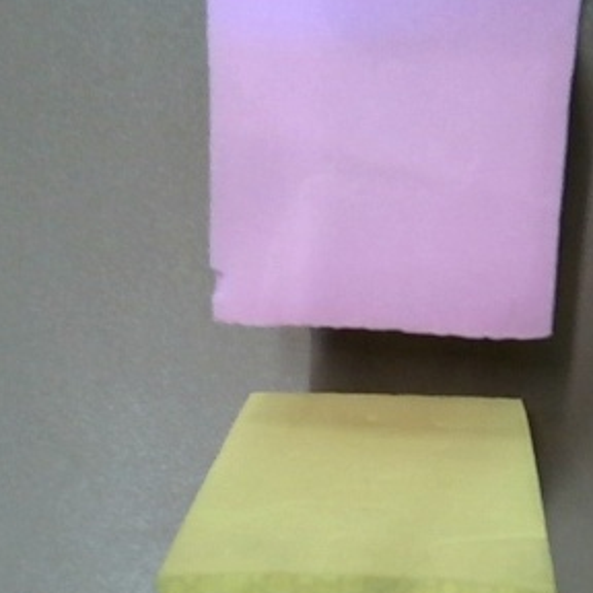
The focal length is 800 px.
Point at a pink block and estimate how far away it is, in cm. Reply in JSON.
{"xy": [392, 73], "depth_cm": 12.7}
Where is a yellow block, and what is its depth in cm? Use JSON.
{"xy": [355, 581], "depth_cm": 11.7}
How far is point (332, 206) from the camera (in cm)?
13.4
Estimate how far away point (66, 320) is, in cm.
19.9
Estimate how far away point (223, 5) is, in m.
0.127
